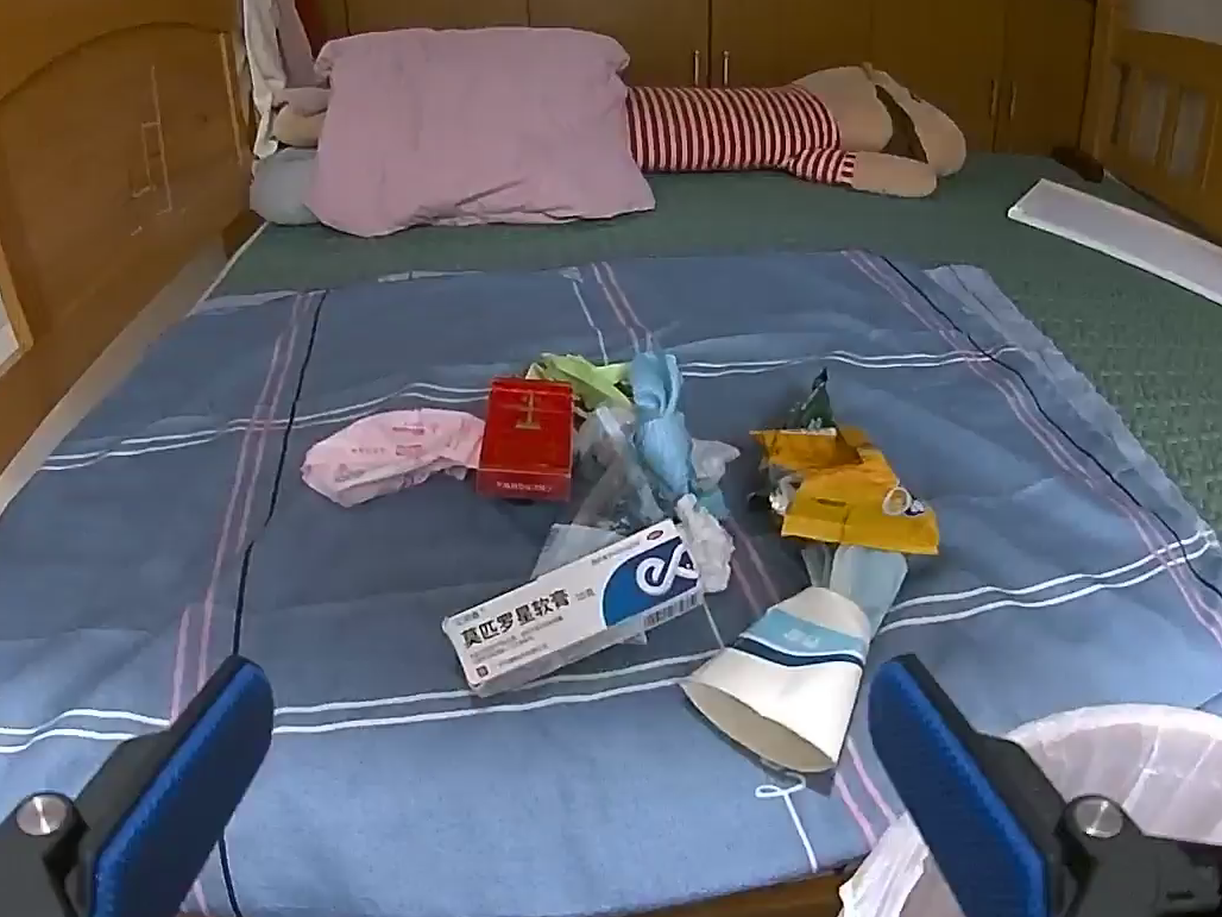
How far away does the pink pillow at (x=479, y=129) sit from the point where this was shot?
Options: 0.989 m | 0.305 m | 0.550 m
0.989 m
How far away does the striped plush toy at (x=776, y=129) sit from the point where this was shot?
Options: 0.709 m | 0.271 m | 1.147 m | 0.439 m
1.147 m
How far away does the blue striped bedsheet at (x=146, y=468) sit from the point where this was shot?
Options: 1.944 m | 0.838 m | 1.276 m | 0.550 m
0.550 m
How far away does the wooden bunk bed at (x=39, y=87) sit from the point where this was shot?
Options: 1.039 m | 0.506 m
0.506 m
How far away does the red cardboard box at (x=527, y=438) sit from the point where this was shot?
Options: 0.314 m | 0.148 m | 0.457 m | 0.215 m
0.457 m
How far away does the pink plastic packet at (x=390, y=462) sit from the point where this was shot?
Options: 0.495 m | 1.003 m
0.495 m
